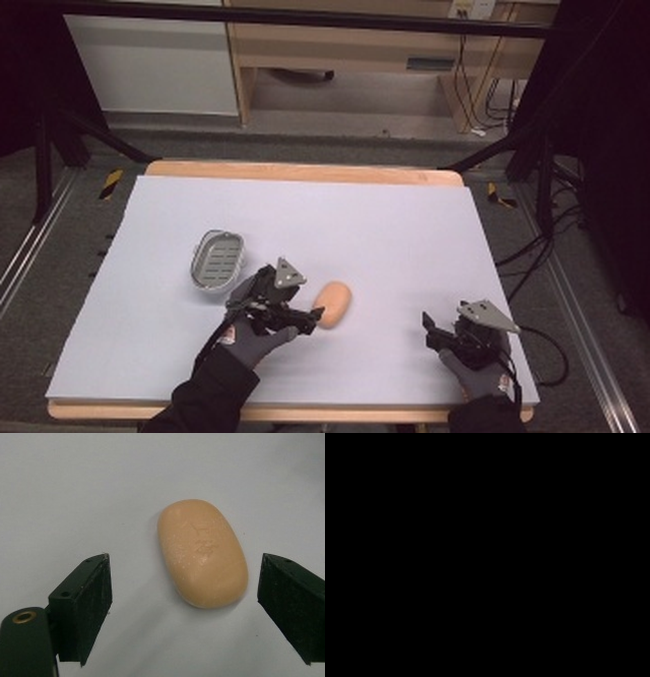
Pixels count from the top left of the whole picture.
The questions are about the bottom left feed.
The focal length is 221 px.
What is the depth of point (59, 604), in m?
0.065
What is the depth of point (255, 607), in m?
0.162
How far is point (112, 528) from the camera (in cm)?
19.3
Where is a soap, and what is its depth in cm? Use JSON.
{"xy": [201, 552], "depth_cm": 15.4}
